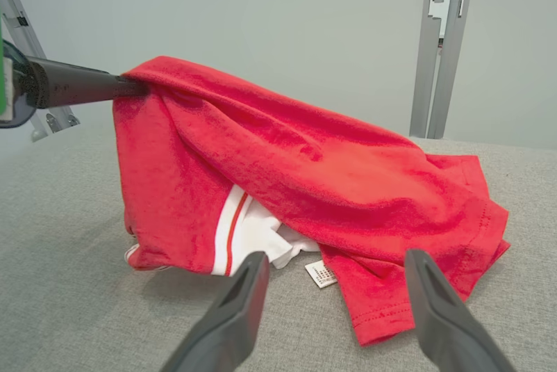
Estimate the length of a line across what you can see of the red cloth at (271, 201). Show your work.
Real size ≈ 27.2 cm
Opposite edges: (118, 150), (483, 272)
Size in the image = √((483 − 118)² + (272 − 150)²) = 385 px
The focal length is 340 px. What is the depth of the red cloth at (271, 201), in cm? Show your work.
Depth = focal length × real size ÷ size in the image = 340 × 27.2 ÷ 385 = 24.0 cm
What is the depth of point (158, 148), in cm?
25.1
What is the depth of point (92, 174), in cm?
40.3
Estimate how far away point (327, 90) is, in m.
0.754
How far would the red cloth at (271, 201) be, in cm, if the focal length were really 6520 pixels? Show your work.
Depth = focal length × real size ÷ size in the image = 6520 × 27.2 ÷ 385 = 460.6 cm
